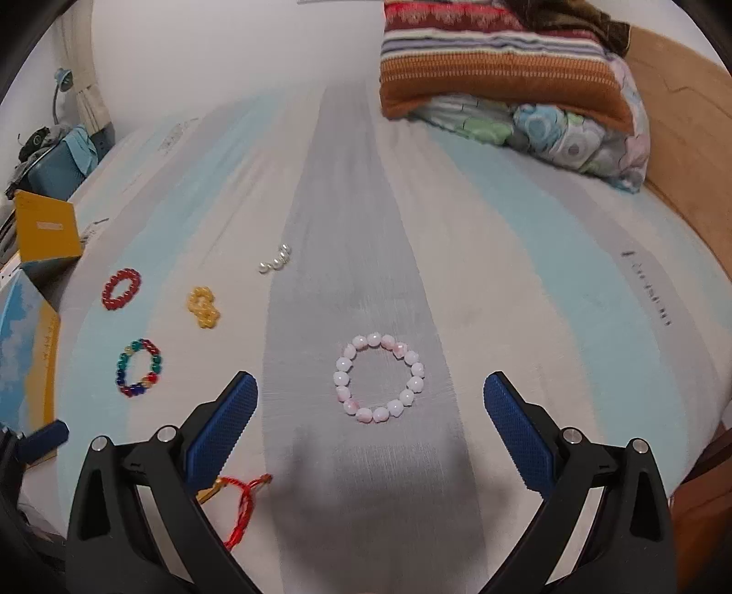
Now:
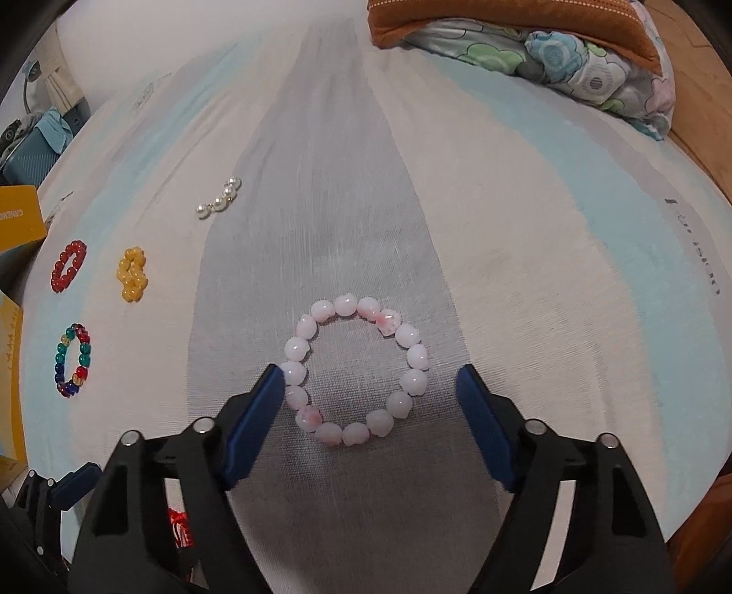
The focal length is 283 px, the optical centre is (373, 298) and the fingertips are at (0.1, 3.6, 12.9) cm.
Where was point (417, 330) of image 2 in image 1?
[418, 354]
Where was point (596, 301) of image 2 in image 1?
[544, 338]
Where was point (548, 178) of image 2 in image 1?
[515, 250]
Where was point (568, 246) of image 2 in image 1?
[525, 300]
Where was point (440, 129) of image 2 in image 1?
[436, 211]
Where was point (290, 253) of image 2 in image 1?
[335, 304]
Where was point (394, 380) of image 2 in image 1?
[403, 384]
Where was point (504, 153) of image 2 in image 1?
[483, 231]
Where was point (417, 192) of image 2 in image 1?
[418, 265]
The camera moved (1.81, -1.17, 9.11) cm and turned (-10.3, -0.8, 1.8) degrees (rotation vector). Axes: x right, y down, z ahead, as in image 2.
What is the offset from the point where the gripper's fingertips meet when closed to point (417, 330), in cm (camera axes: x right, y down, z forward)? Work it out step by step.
Same point in image 1: (418, 354)
Lens distortion: too large to triangulate
Depth by eye ≈ 13.9 cm
Right of the camera = (x - centre x) · depth / focal length = (417 - 373) · 13.9 / 283 = 2.2 cm
Down from the camera = (y - centre y) · depth / focal length = (330 - 298) · 13.9 / 283 = 1.6 cm
Offset = (right, down, depth) - fingertips = (2.2, 1.6, 13.9) - (0.1, 3.6, 12.9) = (2.1, -2.0, 1.0) cm
If I closed now, would that point be between the fingertips? maybe
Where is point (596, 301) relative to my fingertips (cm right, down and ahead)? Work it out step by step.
Same point in image 1: (544, 338)
Lens distortion: too large to triangulate
Depth by eye ≈ 14.3 cm
Right of the camera ≈ 14.7 cm
Down from the camera ≈ 0.2 cm
Offset = (right, down, depth) - fingertips = (14.7, 0.2, 14.3) - (0.1, 3.6, 12.9) = (14.6, -3.4, 1.4) cm
If I closed now, would that point be between the fingertips? no
